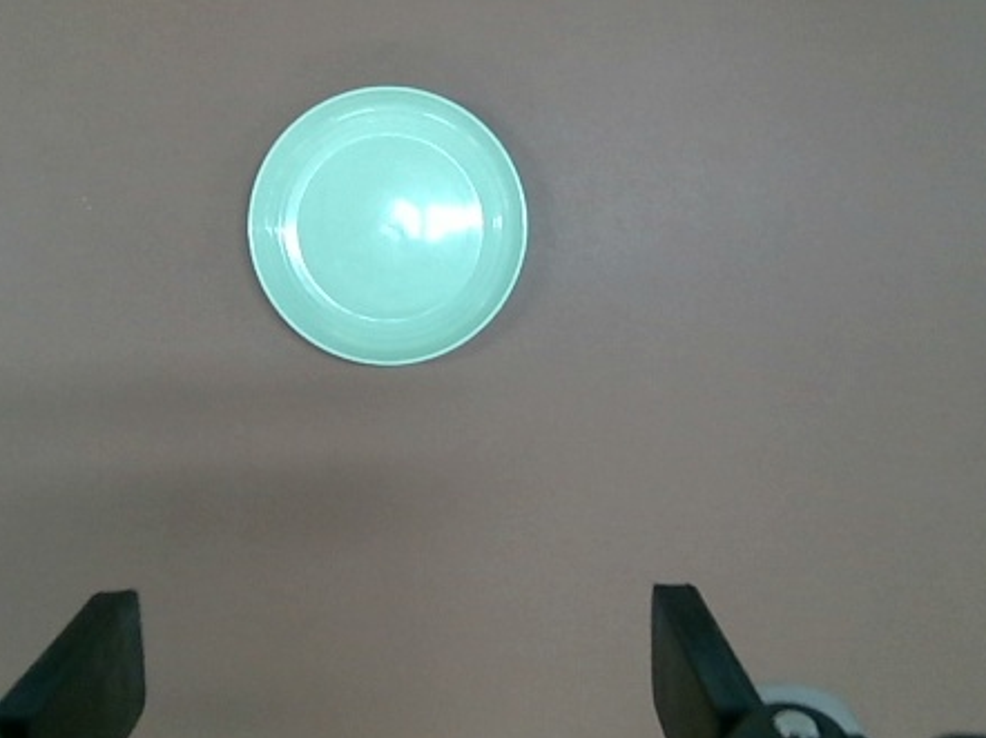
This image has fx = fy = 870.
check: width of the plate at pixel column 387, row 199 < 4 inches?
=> Nope.
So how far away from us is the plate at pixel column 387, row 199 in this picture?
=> Approximately 25 inches.
